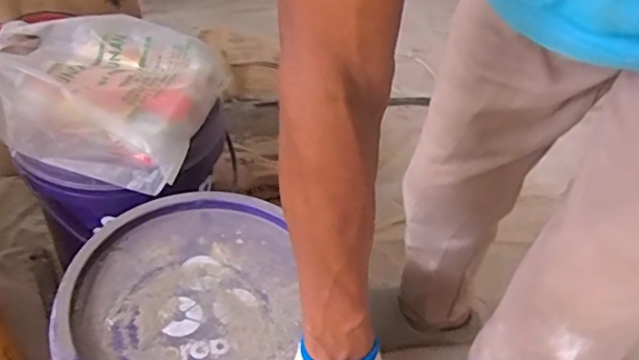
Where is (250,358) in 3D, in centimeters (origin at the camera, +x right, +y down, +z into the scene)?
(-7.0, 17.6, 55.0)

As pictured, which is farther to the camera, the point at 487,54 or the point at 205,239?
the point at 205,239

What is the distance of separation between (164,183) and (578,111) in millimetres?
455

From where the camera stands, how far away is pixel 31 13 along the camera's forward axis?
812mm

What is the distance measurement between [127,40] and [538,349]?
25.05 inches

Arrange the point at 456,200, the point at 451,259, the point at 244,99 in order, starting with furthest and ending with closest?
the point at 244,99, the point at 451,259, the point at 456,200

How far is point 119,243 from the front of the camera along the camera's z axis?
62.1 centimetres

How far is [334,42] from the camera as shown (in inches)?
11.64

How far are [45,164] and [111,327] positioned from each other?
25.4 cm

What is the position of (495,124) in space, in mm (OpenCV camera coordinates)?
(164, -53, 549)

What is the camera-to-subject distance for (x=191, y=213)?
67.1 cm

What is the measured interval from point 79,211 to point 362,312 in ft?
1.570

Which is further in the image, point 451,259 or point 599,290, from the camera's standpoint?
point 451,259

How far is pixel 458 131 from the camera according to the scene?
22.49 inches

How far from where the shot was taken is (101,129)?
64.7 centimetres

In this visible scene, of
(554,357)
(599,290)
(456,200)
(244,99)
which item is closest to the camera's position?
(599,290)

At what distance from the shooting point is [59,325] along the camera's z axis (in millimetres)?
527

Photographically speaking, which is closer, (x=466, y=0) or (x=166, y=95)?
(x=466, y=0)

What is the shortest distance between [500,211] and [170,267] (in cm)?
38.6

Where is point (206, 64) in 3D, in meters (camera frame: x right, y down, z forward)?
(-0.160, -0.163, 0.770)

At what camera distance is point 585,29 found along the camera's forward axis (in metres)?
0.431

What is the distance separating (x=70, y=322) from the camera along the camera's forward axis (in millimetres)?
544

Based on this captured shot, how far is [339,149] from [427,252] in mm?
420
